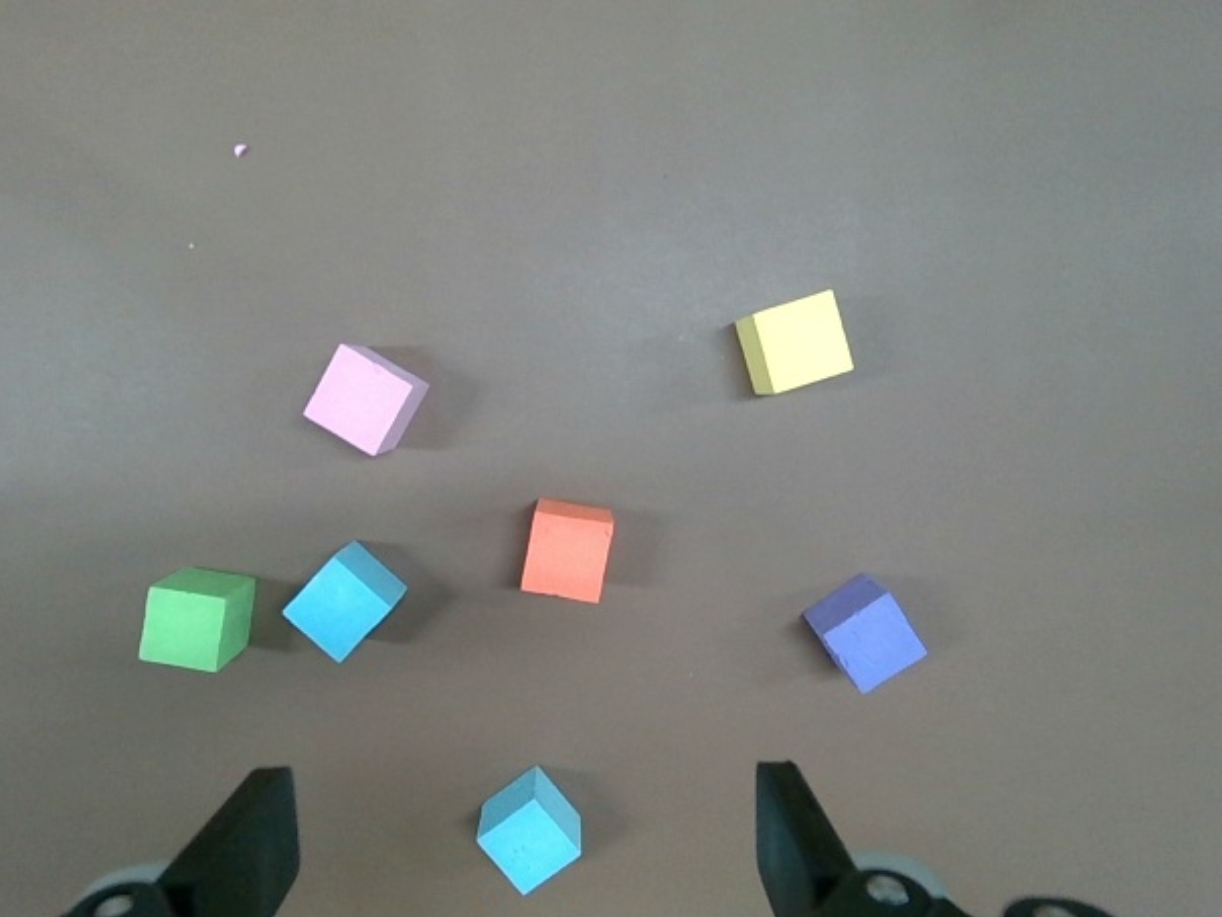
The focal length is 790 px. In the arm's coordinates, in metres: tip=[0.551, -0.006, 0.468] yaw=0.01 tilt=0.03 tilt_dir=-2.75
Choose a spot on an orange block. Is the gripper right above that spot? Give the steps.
Orange block: at (571, 535)
Spot straight below the gripper: (576, 488)
Error right in the image ≈ -0.002 m
Error up in the image ≈ -0.027 m
Image right, in the arm's axes = (cos(yaw), sin(yaw)) = (cos(0.01), sin(0.01)) = (1.000, 0.010)
Image up, in the arm's axes = (-sin(yaw), cos(yaw)) = (-0.010, 1.000)
Move = error right * image right + error up * image up = -0.002 * (1.000, 0.010) + (-0.027) * (-0.010, 1.000) = (-0.002, -0.027) m
New position = tip + move = (0.551, -0.006) + (-0.002, -0.027) = (0.549, -0.033) m
Length of the move = sqrt((-0.002)^2 + (-0.027)^2) = 0.027 m
Lined up (within 0.02 m)? 0.027 >= 0.02, so no
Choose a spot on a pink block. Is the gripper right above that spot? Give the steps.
Pink block: at (365, 399)
Spot straight below the gripper: (576, 488)
Error right in the image ≈ -0.149 m
Error up in the image ≈ 0.073 m
Image right, in the arm's axes = (cos(yaw), sin(yaw)) = (cos(0.01), sin(0.01)) = (1.000, 0.010)
Image up, in the arm's axes = (-sin(yaw), cos(yaw)) = (-0.010, 1.000)
Move = error right * image right + error up * image up = -0.149 * (1.000, 0.010) + 0.073 * (-0.010, 1.000) = (-0.150, 0.072) m
New position = tip + move = (0.551, -0.006) + (-0.150, 0.072) = (0.401, 0.066) m
Length of the move = sqrt((-0.150)^2 + 0.072^2) = 0.166 m
Lined up (within 0.02 m)? 0.166 >= 0.02, so no
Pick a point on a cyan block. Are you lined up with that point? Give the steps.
Cyan block: at (353, 596)
Spot straight below the gripper: (576, 488)
Error right in the image ≈ -0.166 m
Error up in the image ≈ -0.071 m
Image right, in the arm's axes = (cos(yaw), sin(yaw)) = (cos(0.01), sin(0.01)) = (1.000, 0.010)
Image up, in the arm's axes = (-sin(yaw), cos(yaw)) = (-0.010, 1.000)
Move = error right * image right + error up * image up = -0.166 * (1.000, 0.010) + (-0.071) * (-0.010, 1.000) = (-0.165, -0.073) m
New position = tip + move = (0.551, -0.006) + (-0.165, -0.073) = (0.386, -0.079) m
Length of the move = sqrt((-0.165)^2 + (-0.073)^2) = 0.180 m
Lined up (within 0.02 m)? 0.180 >= 0.02, so no
